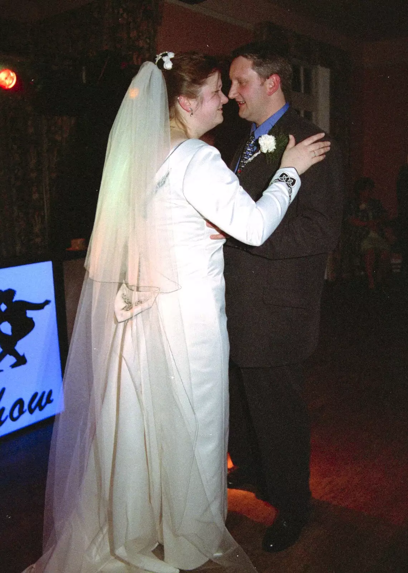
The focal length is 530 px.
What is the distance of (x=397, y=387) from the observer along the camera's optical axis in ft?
11.3

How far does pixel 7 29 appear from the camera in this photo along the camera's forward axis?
20.7 feet

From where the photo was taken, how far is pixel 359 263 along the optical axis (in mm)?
7594

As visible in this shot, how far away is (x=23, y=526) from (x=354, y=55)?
7.91 meters

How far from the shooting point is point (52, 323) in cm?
299

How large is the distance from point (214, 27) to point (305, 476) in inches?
194

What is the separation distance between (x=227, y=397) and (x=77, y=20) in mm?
5350

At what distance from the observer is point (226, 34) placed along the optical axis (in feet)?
18.6

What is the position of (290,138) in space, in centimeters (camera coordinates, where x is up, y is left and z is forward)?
(50, -29, 178)

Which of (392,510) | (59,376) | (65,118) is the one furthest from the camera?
(65,118)

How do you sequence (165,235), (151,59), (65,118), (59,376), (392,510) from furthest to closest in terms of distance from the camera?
(65,118) > (151,59) > (59,376) > (392,510) > (165,235)

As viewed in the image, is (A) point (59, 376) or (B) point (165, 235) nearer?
(B) point (165, 235)

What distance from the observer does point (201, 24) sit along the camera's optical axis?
210 inches

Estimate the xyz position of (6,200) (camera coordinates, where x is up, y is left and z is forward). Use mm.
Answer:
(1069, 2441, 6496)

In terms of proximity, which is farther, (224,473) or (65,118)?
(65,118)

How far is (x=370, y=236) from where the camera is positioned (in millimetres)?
7055

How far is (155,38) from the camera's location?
16.1ft

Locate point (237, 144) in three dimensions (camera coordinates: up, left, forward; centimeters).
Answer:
(93, -22, 345)

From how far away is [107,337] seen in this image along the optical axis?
1.75m

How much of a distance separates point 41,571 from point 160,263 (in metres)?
1.06

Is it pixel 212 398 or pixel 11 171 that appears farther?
pixel 11 171

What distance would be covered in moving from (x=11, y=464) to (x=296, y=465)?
145cm

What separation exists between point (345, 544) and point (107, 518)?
872mm
